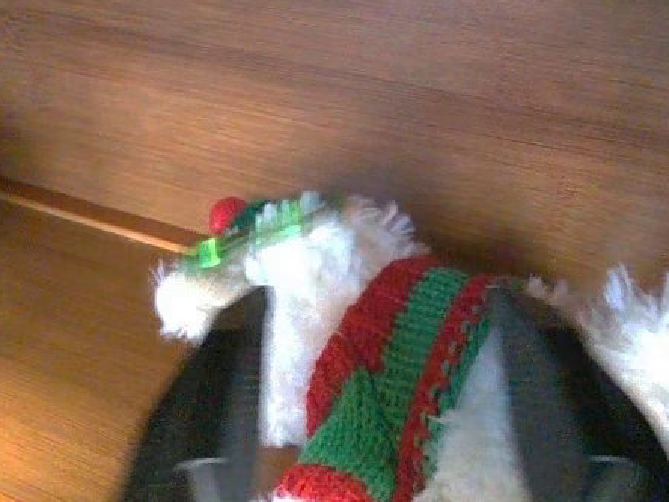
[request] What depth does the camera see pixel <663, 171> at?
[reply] around 19.6 centimeters
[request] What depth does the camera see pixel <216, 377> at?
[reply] around 8.9 centimeters
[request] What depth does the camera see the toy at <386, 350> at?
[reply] around 14.2 centimeters
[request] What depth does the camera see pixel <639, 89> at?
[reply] around 18.9 centimeters
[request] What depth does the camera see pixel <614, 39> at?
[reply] around 18.6 centimeters
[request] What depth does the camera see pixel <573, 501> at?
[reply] around 8.1 centimeters
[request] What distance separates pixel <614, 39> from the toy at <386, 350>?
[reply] around 12.5 centimeters
